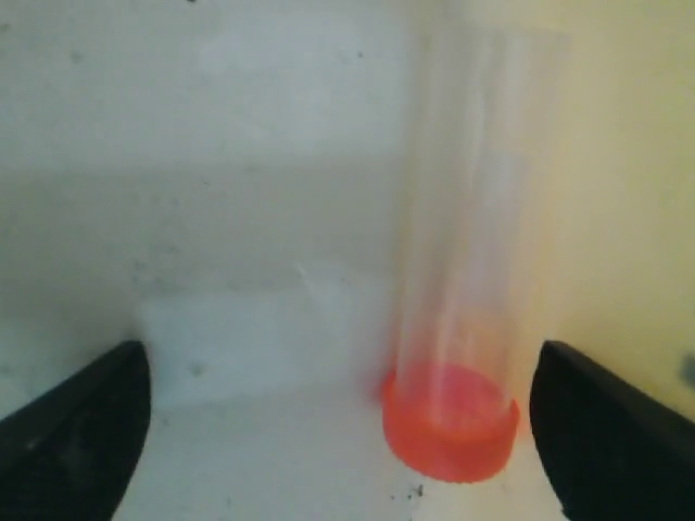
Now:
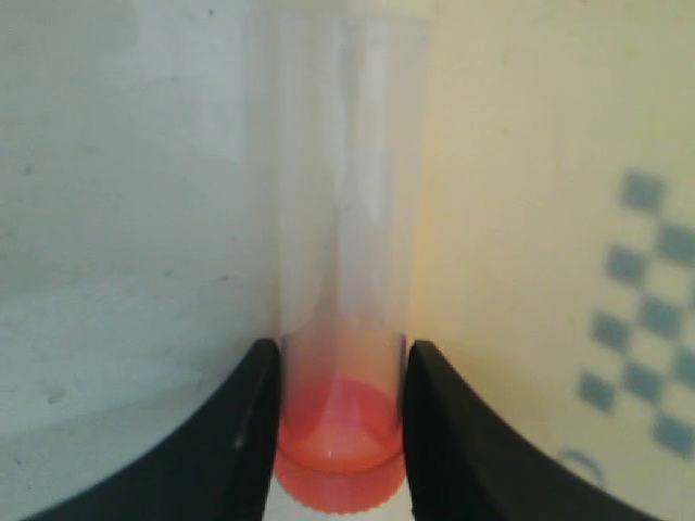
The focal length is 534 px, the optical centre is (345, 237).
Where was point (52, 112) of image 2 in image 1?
[248, 134]
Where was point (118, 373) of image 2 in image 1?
[262, 352]
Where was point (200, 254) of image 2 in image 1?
[340, 258]
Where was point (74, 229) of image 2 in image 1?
[248, 229]
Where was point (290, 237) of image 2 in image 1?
[416, 249]
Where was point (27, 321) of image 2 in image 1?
[202, 300]
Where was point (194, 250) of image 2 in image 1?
[336, 254]
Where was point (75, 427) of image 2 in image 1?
[223, 392]
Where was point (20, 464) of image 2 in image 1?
[176, 418]
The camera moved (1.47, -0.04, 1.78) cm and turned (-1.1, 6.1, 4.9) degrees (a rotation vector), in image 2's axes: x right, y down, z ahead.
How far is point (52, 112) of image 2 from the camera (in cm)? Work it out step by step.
In image 1: (248, 134)
Lens distortion: small
With the camera's turn undone = (248, 134) rotated by (1.1, -6.1, -4.9) degrees = (178, 132)
Shift in x = 178 - 52 = 126 px
Pixels from centre = 178 - 345 = -167 px
Depth = (focal length * move right - pixels from centre * move ahead) / shift = (534 * 1.47 - (-167) * 1.78) / 126 = (784.98 - (-297.26)) / 126 = 1082.24 / 126 = 8.6 cm
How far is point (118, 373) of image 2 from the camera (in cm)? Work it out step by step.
In image 1: (262, 352)
Lens distortion: small
With the camera's turn undone = (262, 352) rotated by (1.1, -6.1, -4.9) degrees = (213, 353)
Shift in x = 213 - 118 = 95 px
Pixels from centre = 213 - 345 = -132 px
Depth = (focal length * move right - pixels from centre * move ahead) / shift = (534 * 1.47 - (-132) * 1.78) / 95 = (784.98 - (-234.96)) / 95 = 1019.94 / 95 = 10.7 cm
